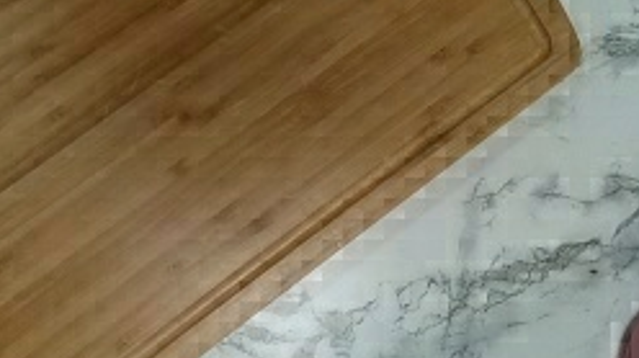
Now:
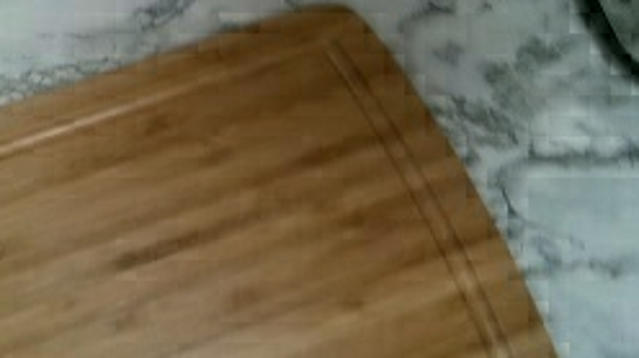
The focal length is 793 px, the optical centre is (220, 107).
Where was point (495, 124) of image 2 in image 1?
out of view
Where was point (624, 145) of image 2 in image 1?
out of view
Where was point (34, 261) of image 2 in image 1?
out of view
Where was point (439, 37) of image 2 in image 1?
out of view
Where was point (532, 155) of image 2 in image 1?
out of view
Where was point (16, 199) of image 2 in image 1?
out of view
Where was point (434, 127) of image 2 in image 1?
out of view
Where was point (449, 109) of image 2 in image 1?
out of view
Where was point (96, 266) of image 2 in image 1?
out of view
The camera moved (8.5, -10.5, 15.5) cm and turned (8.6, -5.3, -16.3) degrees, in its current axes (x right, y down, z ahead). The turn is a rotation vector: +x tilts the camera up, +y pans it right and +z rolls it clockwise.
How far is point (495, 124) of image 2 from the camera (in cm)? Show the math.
Same point in image 1: out of view, so can't triangulate
Depth ~ 36.0 cm
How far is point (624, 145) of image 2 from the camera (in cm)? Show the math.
Same point in image 1: out of view, so can't triangulate
Depth ~ 35.4 cm
